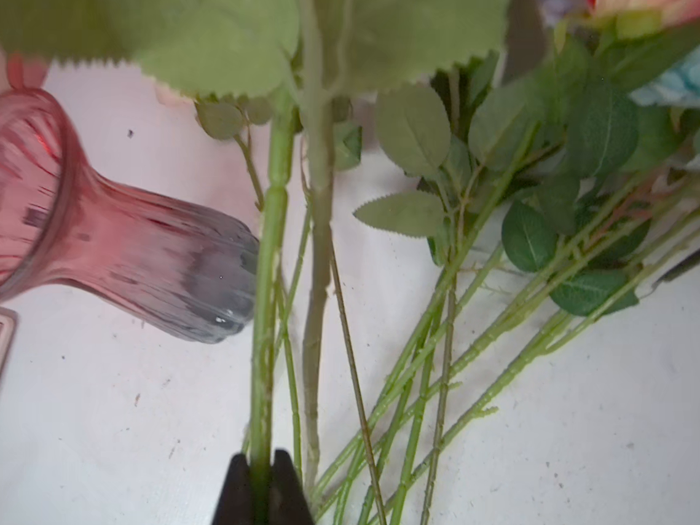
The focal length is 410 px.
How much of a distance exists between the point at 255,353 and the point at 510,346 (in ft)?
0.83

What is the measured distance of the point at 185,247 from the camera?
0.24 m

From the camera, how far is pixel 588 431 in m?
0.29

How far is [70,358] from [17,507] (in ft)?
0.46

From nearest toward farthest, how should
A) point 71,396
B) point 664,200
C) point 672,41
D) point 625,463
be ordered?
point 672,41 → point 664,200 → point 625,463 → point 71,396

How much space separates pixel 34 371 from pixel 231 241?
0.29 meters

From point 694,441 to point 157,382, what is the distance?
36.1cm

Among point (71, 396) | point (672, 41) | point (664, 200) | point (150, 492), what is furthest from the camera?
point (71, 396)

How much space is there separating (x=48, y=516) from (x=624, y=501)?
17.42 inches

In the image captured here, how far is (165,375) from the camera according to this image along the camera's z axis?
13.71 inches

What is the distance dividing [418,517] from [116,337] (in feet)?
0.95

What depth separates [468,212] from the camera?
28.1 cm

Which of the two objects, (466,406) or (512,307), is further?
(466,406)

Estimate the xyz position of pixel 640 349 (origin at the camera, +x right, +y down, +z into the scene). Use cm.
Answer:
(16.4, 4.6, 29.2)

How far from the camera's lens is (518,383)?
0.982 feet

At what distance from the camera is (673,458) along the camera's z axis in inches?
10.96

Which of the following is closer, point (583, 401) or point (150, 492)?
point (583, 401)

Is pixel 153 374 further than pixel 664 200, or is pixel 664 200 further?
pixel 153 374

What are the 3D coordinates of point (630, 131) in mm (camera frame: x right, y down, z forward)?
(137, -63, 244)

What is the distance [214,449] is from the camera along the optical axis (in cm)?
32.6

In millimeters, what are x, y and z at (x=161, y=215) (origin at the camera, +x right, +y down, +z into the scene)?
(-112, -26, 227)

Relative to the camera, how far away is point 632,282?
26.5 centimetres

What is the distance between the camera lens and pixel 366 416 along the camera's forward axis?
310 millimetres
